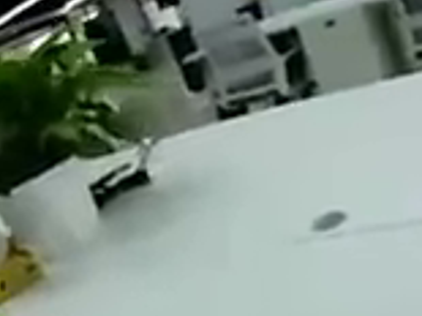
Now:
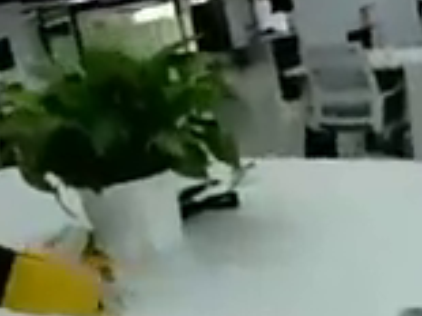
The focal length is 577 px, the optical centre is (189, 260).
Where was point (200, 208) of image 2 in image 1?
[113, 192]
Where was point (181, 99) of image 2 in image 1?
[65, 88]
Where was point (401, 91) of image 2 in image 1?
[299, 50]
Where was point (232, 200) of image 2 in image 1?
[143, 177]
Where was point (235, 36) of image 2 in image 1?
[132, 44]
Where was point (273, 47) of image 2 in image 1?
[170, 43]
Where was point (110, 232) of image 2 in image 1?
[28, 231]
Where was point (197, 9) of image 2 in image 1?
[89, 26]
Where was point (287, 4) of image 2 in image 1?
out of view
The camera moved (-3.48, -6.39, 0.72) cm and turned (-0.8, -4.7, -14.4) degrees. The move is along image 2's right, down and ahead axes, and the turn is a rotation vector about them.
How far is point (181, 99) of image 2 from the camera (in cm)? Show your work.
Same point in image 1: (65, 88)
Lens distortion: too large to triangulate
Depth ≈ 78.6 cm
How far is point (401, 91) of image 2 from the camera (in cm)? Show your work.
Same point in image 1: (299, 50)
Lens distortion: too large to triangulate
Depth ≈ 309.9 cm
